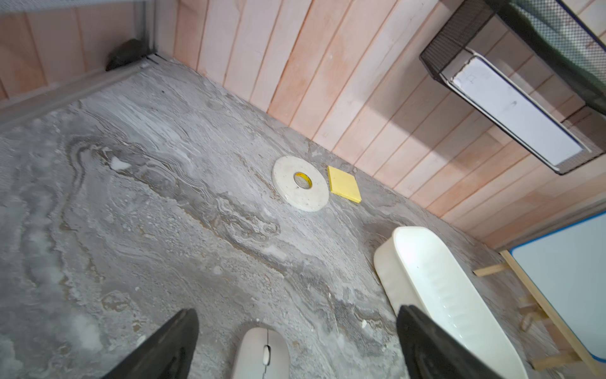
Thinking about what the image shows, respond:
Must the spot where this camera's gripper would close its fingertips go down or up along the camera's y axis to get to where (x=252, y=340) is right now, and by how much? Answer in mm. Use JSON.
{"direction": "down", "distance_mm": 85}

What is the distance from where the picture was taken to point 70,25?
0.33 meters

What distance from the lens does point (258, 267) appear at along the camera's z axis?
27.6 cm

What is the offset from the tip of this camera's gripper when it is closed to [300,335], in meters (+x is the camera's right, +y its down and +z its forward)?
(0.004, 0.106, 0.156)

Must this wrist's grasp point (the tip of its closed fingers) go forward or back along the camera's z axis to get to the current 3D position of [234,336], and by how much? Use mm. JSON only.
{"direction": "forward", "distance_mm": 124}

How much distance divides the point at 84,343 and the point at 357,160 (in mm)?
565

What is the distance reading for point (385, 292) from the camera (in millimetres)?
353

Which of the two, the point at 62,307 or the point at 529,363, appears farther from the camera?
the point at 529,363

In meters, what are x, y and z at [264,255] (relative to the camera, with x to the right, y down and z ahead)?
(-0.046, 0.079, 0.291)

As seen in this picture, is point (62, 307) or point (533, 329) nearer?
point (62, 307)

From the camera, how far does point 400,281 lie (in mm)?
324

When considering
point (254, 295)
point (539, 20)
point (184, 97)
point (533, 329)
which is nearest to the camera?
point (254, 295)

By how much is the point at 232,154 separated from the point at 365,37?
33.5 cm

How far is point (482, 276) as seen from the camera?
54.3 centimetres

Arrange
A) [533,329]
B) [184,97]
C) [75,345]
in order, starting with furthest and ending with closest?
[533,329] → [184,97] → [75,345]

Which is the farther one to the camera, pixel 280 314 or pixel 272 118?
pixel 272 118

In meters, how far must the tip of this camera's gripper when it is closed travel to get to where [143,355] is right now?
0.06

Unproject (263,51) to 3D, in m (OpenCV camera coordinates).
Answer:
(-0.073, -0.282, 0.449)

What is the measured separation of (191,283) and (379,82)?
0.49m

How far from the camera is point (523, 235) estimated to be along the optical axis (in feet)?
2.22

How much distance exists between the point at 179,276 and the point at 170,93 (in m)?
0.33

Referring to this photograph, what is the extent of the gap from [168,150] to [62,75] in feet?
0.74

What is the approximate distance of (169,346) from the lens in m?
0.08

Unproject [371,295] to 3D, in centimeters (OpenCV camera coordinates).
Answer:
(11.7, 15.0, 33.5)

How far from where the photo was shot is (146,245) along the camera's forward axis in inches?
9.09

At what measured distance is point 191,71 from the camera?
1.559ft

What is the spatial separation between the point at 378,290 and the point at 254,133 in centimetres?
36.3
